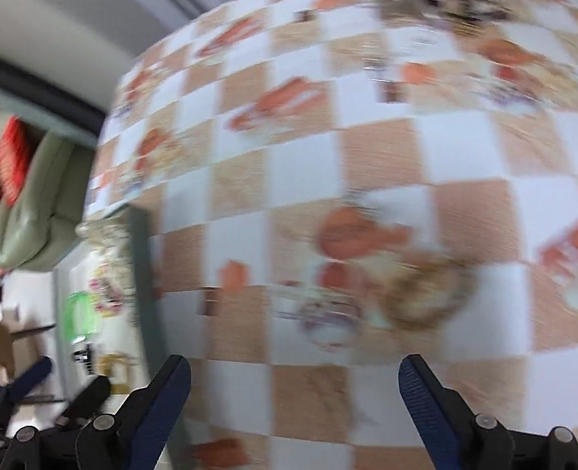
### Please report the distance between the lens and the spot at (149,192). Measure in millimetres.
~344 millimetres.

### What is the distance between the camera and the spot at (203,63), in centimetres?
~36.7 centimetres.

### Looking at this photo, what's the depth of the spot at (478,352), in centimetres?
~16.6 centimetres.

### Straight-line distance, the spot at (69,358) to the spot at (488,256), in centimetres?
~50.4 centimetres.

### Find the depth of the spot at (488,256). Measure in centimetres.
~18.0 centimetres.

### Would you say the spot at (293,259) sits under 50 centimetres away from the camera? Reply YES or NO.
YES.

